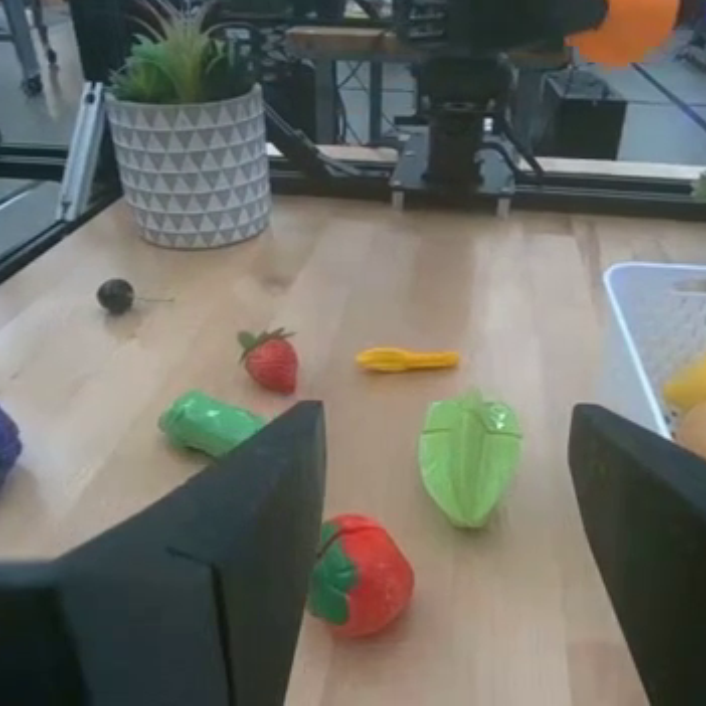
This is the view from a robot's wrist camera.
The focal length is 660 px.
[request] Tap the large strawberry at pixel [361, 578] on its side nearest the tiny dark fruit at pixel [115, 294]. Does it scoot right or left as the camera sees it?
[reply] right
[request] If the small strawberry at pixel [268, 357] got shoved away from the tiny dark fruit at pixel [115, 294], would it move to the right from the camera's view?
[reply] yes
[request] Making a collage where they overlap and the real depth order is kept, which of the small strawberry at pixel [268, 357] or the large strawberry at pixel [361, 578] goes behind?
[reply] the small strawberry
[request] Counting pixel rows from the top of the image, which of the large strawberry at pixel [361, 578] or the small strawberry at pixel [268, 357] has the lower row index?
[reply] the small strawberry
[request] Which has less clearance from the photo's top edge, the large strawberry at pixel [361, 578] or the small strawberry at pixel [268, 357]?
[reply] the small strawberry
